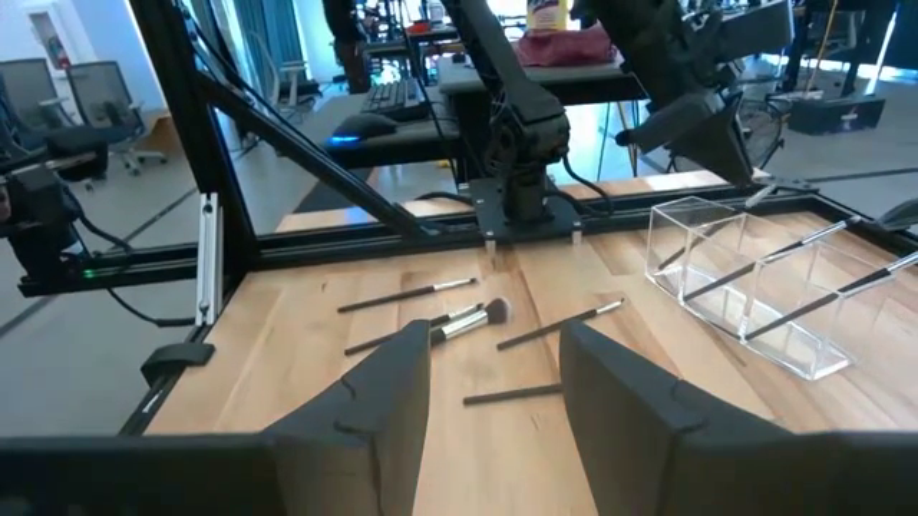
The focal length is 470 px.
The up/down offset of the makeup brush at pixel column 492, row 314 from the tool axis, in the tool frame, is 14.9 cm down.
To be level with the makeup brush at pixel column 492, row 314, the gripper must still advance 30.3 cm.
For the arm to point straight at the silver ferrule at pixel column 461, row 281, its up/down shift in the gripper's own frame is 14.7 cm down.
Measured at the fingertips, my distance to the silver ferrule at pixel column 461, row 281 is 40.6 cm.
